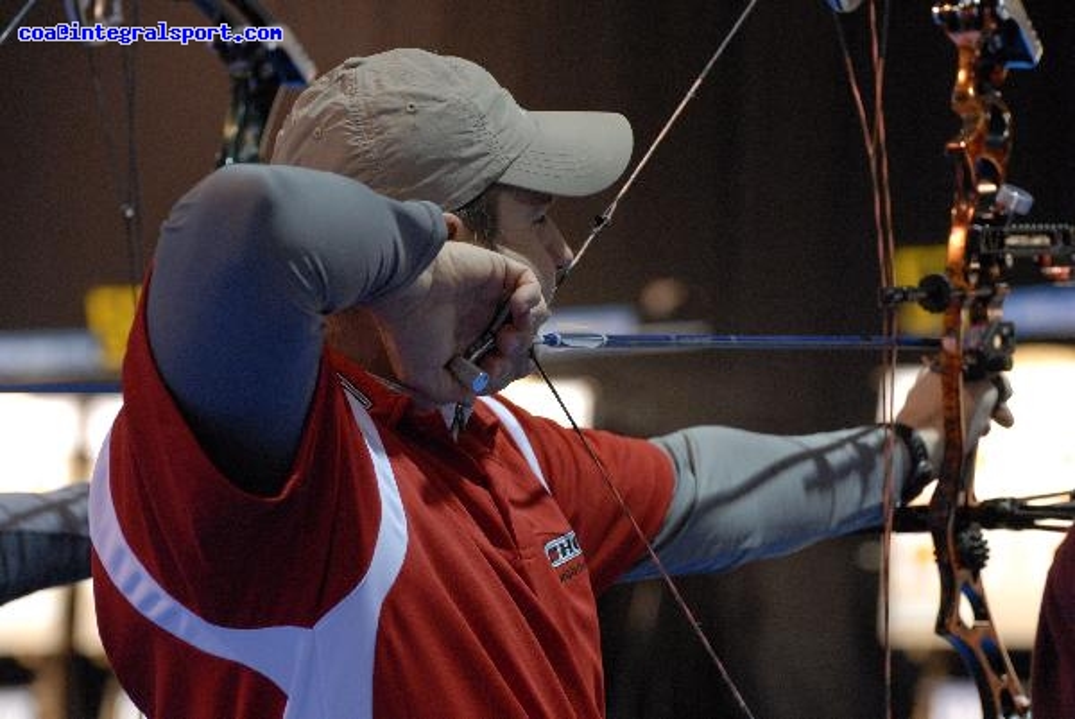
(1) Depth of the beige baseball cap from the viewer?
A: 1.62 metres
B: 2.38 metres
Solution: A
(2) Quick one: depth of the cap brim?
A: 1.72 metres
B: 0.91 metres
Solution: A
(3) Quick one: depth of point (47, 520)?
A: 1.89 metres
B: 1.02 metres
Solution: A
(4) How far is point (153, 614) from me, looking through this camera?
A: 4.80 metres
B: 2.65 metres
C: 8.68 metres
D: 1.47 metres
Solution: D
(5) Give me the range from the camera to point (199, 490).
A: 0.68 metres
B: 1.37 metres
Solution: B
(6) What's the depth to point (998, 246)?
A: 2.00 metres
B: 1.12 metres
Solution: A
